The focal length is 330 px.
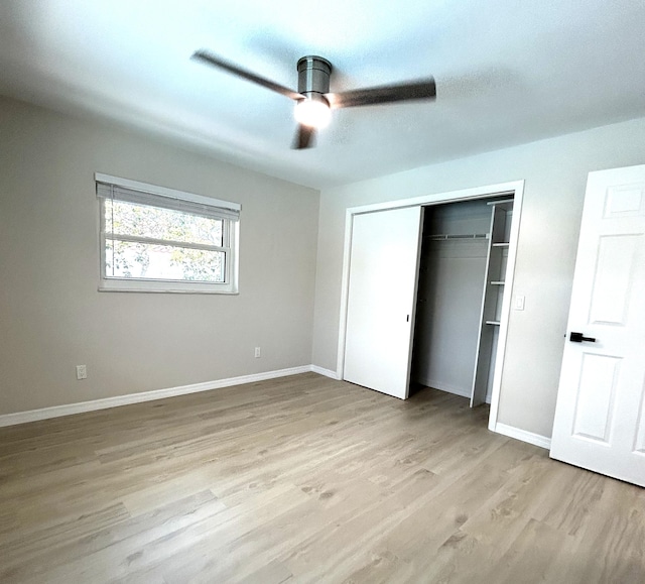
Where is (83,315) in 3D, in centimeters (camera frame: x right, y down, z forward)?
(-201, 19, 278)

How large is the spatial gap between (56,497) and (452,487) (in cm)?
226

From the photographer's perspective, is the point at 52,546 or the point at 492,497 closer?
the point at 52,546

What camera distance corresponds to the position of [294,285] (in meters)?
4.25

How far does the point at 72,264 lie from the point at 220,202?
56.5 inches

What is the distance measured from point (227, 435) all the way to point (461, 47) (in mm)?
2887

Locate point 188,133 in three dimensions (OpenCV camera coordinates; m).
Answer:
(-1.13, -1.34, 2.80)

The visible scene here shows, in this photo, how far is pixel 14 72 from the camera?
6.62 ft

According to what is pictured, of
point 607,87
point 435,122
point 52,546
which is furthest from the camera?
point 435,122

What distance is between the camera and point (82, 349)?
279 centimetres

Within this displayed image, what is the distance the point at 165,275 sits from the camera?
3248 mm

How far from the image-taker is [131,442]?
7.89ft

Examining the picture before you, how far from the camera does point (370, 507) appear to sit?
184cm

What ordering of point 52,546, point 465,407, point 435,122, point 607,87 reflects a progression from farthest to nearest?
point 465,407
point 435,122
point 607,87
point 52,546

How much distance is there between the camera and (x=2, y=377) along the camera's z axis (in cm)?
249

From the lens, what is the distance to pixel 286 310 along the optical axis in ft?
13.8

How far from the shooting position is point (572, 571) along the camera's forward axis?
1.48m

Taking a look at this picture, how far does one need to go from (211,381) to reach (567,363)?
3.25 m

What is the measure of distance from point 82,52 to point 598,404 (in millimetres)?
3829

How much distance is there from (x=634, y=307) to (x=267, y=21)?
2699 millimetres

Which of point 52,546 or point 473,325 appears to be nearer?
point 52,546

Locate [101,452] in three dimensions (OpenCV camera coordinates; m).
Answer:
(-1.50, 1.09, 2.24)

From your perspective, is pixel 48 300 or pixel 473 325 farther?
pixel 473 325
